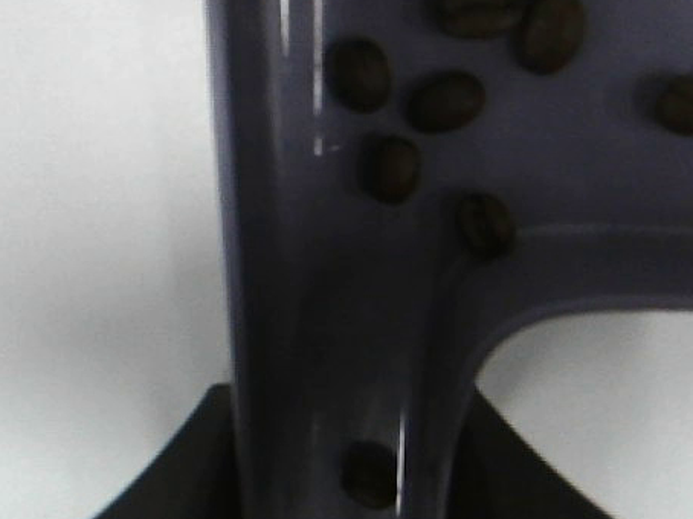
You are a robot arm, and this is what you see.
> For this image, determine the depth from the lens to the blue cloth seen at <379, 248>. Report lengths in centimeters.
no blue cloth in this image
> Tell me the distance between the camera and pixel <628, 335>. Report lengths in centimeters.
approx. 11.7 cm
